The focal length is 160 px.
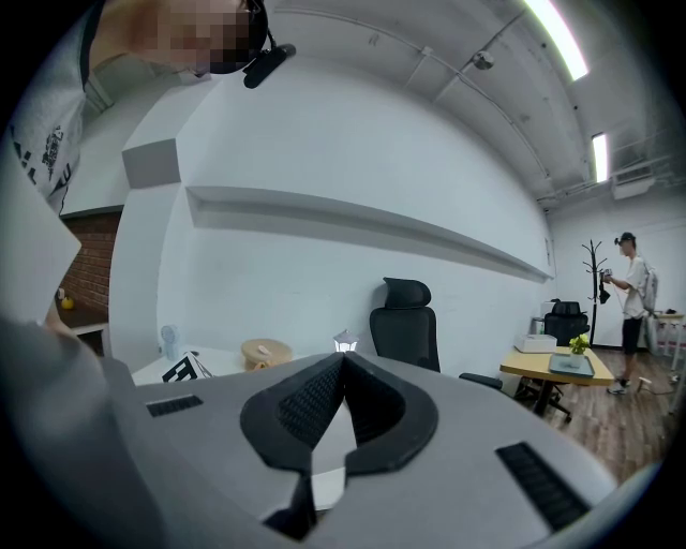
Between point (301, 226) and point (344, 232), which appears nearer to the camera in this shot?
point (301, 226)

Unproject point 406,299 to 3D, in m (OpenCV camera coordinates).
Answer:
(0.331, 0.140, 0.831)

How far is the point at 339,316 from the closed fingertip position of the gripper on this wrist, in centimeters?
74.9

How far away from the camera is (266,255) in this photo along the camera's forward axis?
749 millimetres

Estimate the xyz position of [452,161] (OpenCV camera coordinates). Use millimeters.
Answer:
(880, -917, 1019)

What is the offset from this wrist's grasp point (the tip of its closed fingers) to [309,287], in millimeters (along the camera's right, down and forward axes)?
(-172, 19, 694)

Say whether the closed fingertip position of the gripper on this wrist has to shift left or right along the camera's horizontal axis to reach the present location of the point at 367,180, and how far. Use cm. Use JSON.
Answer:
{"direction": "right", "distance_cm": 12.1}

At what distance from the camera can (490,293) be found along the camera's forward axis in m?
1.266

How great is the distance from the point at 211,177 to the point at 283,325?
0.784 meters

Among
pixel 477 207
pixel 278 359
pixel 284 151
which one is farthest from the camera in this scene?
pixel 477 207

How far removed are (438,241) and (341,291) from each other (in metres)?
0.810

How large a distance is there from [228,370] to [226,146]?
0.998 meters

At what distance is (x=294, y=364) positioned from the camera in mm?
89

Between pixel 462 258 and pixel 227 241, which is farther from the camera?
pixel 462 258

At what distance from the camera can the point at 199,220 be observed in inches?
25.74

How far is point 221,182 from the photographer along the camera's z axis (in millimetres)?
562

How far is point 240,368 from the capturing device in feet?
1.598

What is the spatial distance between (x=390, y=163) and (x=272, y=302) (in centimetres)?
100.1

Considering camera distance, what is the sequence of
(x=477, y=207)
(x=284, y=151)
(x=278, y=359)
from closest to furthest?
1. (x=278, y=359)
2. (x=284, y=151)
3. (x=477, y=207)

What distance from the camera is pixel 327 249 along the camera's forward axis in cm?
84.0

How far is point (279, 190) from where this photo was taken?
634 millimetres

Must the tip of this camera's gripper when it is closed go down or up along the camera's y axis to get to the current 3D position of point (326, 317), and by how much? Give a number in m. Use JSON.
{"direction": "down", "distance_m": 0.176}

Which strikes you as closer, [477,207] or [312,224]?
[312,224]

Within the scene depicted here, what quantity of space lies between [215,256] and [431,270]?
1284 mm

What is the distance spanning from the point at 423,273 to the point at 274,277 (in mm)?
904

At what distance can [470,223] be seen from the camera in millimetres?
989

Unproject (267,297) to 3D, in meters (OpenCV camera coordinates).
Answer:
(-0.376, 0.116, 0.738)
